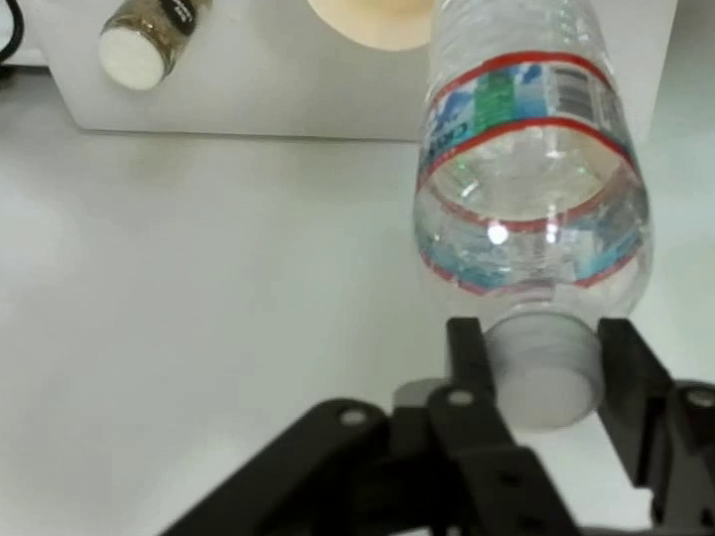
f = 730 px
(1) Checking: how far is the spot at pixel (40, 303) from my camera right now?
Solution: 49.1 cm
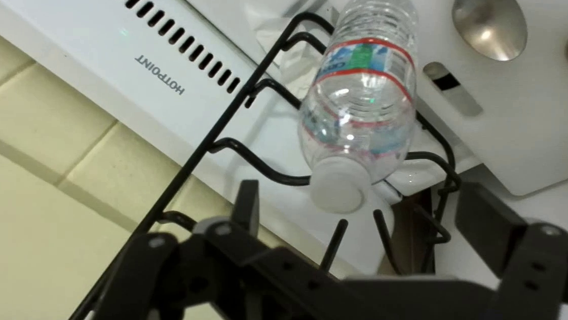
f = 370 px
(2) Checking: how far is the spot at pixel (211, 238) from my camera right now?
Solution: 11.2 cm
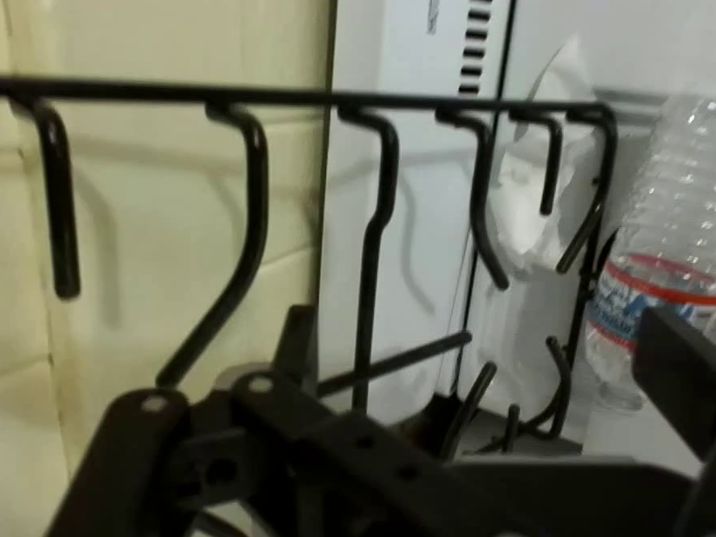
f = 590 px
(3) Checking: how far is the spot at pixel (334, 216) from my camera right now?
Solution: 36.0 cm
